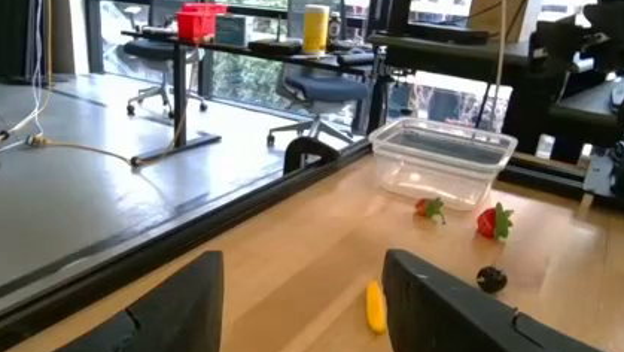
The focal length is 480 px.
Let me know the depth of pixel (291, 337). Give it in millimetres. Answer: Approximately 363 mm.
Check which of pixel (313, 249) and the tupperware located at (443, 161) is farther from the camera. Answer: I think the tupperware located at (443, 161).
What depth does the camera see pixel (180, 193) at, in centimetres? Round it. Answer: It's roughly 258 cm from the lens.
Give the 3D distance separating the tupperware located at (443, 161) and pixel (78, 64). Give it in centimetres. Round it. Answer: About 482 cm apart.
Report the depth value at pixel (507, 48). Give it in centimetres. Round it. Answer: Depth: 109 cm.
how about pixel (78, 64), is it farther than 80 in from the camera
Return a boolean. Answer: true
